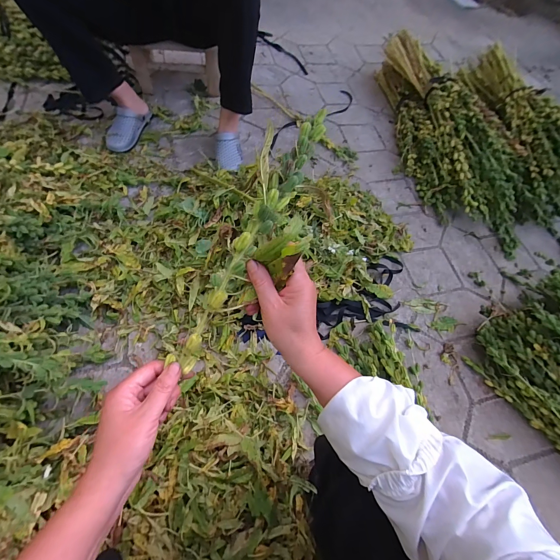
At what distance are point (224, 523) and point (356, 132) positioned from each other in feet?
4.261

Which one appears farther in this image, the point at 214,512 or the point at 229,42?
the point at 229,42

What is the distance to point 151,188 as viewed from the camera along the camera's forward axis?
0.959 m

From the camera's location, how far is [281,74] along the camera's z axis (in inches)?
51.10

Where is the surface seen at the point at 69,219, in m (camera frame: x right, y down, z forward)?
(-0.605, -0.175, 0.848)

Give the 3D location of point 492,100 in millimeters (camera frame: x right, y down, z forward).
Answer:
(865, -731, 1205)

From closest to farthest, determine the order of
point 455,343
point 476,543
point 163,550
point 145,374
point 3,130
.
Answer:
point 476,543
point 145,374
point 163,550
point 455,343
point 3,130

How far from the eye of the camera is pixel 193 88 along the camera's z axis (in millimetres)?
1195

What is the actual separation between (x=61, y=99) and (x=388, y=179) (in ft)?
4.008

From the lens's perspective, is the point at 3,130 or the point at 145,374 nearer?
the point at 145,374

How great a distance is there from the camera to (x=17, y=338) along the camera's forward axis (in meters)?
0.561

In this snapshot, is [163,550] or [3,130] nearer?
[163,550]

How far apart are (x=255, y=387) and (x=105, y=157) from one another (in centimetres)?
88.1

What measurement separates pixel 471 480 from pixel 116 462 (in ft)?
1.019

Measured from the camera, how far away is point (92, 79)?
0.900 meters

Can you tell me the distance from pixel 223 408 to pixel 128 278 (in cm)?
43.2

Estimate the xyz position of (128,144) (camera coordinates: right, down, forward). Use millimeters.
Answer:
(-519, -464, 1010)

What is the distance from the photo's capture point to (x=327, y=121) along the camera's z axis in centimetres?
117.2

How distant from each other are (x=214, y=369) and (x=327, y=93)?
1208 mm

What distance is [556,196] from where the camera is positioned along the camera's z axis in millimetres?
985

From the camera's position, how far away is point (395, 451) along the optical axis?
264mm

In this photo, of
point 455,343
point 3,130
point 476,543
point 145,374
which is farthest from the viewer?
point 3,130

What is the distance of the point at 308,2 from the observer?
1.569 m
